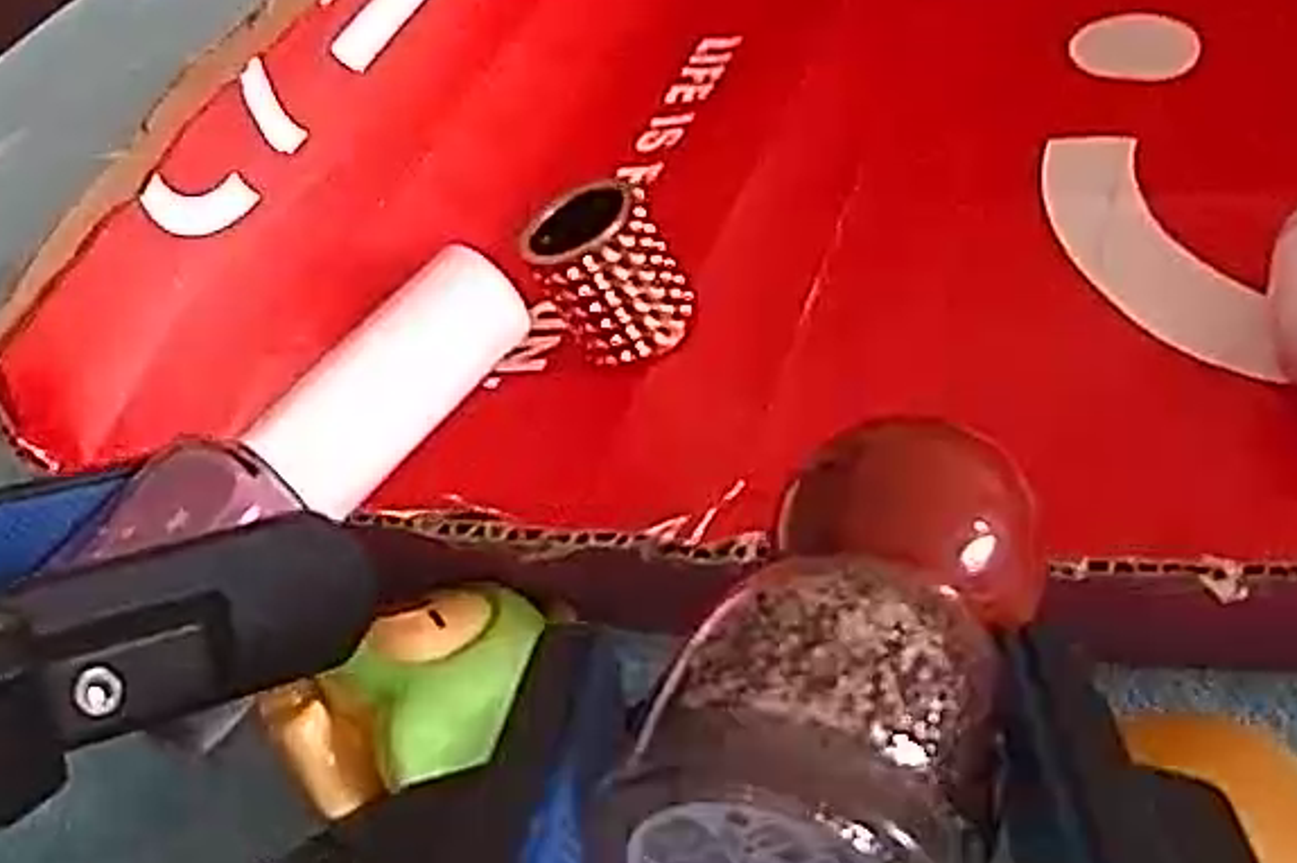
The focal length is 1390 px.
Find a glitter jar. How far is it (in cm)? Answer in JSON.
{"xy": [803, 796], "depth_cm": 9.4}
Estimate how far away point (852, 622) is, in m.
0.106
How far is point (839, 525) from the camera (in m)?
0.119
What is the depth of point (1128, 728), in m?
0.175
